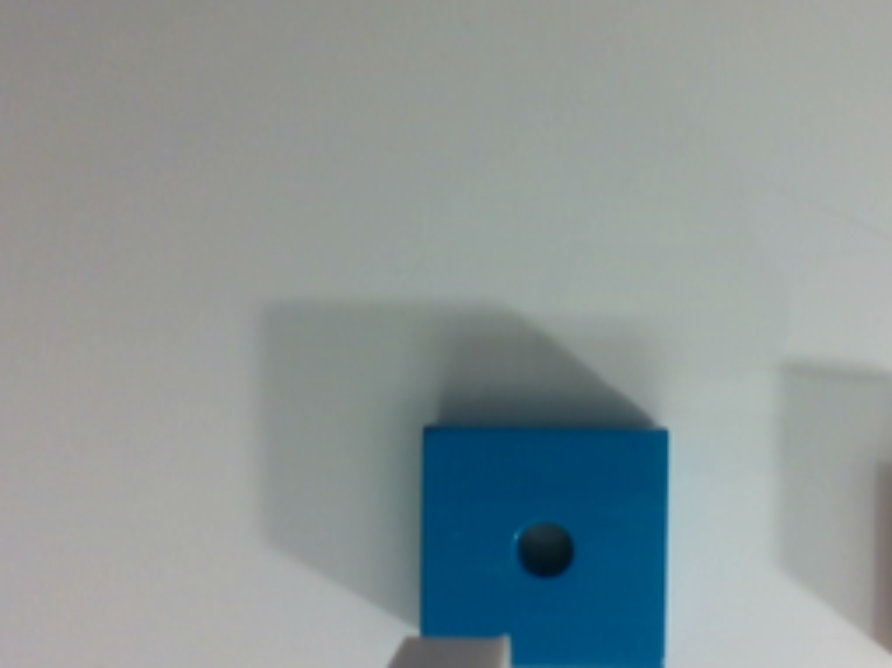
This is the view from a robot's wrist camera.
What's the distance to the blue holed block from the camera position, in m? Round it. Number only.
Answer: 0.30
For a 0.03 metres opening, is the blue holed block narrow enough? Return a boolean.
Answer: false
